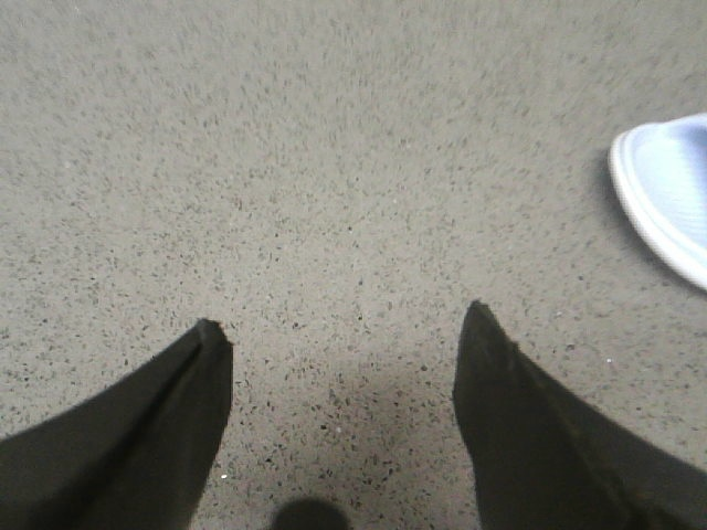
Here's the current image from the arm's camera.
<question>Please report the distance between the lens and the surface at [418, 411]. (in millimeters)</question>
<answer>Around 255 millimeters.</answer>
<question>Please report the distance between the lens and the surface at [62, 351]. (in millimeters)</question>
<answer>Around 276 millimeters.</answer>
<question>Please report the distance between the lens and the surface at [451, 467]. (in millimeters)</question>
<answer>Around 244 millimeters.</answer>
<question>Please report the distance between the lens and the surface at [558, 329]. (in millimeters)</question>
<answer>Around 271 millimeters.</answer>
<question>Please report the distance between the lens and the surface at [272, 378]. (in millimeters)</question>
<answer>Around 265 millimeters.</answer>
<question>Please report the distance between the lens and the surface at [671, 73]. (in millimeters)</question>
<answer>Around 340 millimeters.</answer>
